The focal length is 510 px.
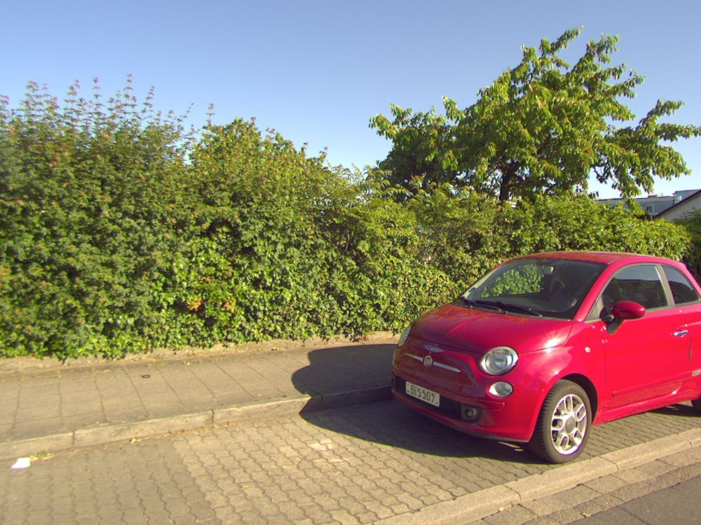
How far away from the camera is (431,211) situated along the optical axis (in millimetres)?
8228

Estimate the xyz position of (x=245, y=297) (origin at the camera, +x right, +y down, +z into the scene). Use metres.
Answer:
(-1.29, 0.41, 6.26)

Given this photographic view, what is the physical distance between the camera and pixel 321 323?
22.6 ft

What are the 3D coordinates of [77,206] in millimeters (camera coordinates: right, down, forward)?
(-2807, -550, 5196)

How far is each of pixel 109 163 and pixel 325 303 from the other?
123 inches

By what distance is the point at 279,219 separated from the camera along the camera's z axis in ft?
21.2

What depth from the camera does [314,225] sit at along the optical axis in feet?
22.7

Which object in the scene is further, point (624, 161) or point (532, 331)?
point (624, 161)

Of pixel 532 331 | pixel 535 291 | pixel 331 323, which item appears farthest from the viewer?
pixel 331 323

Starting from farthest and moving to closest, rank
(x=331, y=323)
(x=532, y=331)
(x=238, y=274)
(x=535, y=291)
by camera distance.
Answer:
1. (x=331, y=323)
2. (x=238, y=274)
3. (x=535, y=291)
4. (x=532, y=331)

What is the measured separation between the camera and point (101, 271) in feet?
17.6

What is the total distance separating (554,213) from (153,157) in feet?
21.7

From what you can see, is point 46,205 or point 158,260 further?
point 158,260

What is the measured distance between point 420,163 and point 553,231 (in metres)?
3.99

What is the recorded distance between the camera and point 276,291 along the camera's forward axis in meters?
6.42

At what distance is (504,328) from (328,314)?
3602 mm

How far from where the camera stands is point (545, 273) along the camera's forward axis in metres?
5.47

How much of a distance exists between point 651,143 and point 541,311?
26.2 ft

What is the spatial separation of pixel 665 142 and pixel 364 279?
295 inches

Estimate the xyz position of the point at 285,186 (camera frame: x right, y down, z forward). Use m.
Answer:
(-0.86, -0.97, 6.68)

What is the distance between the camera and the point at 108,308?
549cm

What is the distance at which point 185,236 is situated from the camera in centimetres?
603
